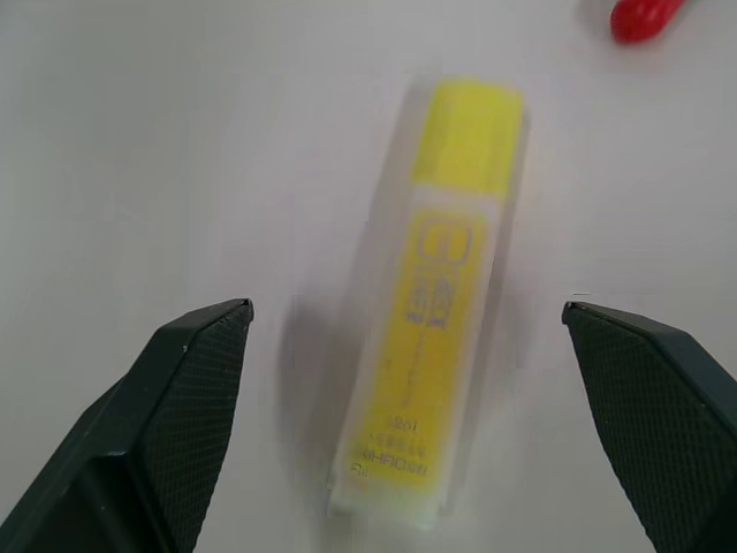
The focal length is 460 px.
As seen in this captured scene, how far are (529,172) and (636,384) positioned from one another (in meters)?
0.073

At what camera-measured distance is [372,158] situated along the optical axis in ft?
0.445

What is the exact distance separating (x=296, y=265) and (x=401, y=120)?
0.180ft

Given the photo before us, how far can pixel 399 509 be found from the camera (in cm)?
9.6

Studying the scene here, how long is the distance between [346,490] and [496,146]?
0.296ft

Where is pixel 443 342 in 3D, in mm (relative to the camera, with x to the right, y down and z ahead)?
(18, 15, 103)

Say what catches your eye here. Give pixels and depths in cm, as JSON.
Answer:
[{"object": "yellow highlighter", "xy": [431, 312], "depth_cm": 10.5}]

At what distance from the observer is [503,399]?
0.374 feet

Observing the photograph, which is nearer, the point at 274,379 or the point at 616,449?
the point at 616,449

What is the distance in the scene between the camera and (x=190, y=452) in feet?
0.222

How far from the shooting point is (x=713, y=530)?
62mm

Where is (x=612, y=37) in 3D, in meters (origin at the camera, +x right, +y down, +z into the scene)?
(0.078, -0.075, 0.141)

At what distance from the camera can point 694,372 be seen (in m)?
0.064

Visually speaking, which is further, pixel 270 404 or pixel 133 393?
pixel 270 404

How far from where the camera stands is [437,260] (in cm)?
10.8

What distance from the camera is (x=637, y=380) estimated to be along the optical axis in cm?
7.5

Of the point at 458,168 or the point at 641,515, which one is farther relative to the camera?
the point at 458,168
